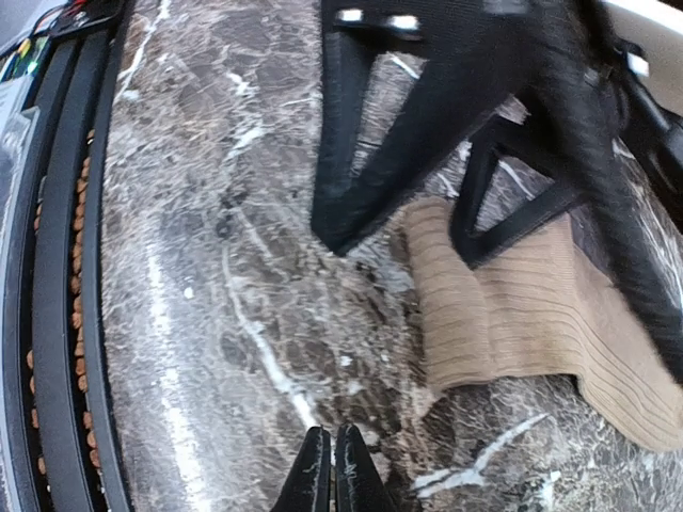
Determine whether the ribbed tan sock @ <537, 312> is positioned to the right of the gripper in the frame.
Yes
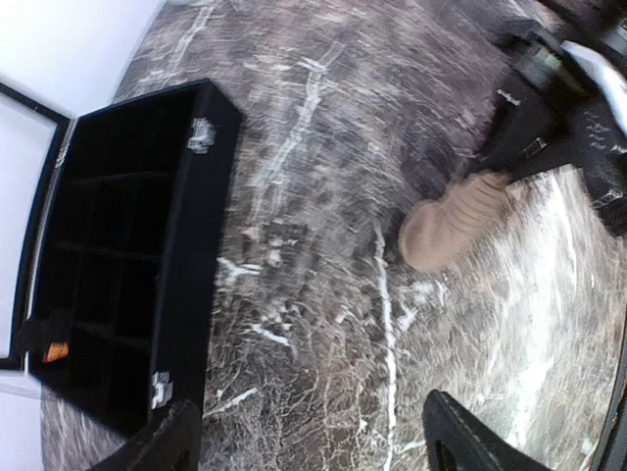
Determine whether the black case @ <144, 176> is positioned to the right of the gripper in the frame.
No
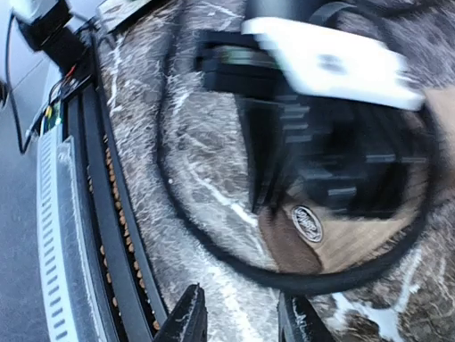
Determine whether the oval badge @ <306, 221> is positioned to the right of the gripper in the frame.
Yes
